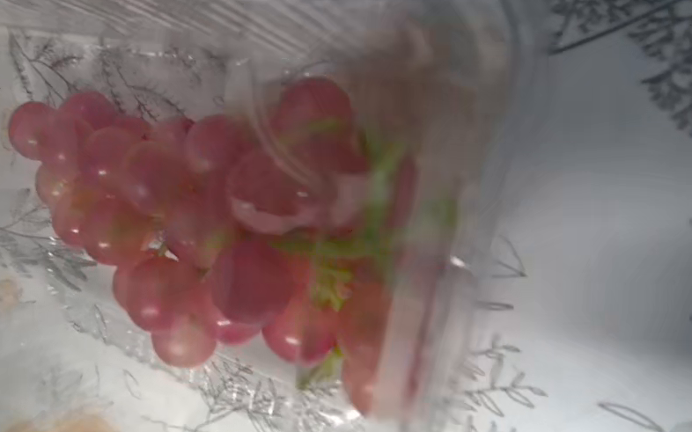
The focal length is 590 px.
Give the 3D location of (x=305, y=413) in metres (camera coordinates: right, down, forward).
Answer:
(-0.012, 0.054, 0.173)

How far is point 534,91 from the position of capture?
0.146 m

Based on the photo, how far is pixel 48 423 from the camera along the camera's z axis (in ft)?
0.710

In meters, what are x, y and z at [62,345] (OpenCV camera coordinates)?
(-0.110, 0.047, 0.210)

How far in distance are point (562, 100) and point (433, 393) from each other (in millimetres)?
71

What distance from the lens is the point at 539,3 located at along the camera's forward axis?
14.5 centimetres

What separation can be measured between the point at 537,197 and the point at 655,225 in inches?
0.87

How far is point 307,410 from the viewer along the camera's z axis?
172 mm

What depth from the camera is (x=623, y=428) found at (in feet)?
0.475

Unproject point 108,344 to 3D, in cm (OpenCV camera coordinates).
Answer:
(-8.6, 4.4, 20.0)

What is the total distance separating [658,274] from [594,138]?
29 mm

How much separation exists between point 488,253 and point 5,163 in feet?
0.590

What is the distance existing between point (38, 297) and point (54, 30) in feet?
0.314

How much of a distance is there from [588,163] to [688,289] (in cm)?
3.0

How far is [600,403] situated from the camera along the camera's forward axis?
14.6 centimetres

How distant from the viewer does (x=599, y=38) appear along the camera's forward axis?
142 mm

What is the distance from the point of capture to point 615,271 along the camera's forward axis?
0.470ft

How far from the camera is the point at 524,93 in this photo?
5.79 inches
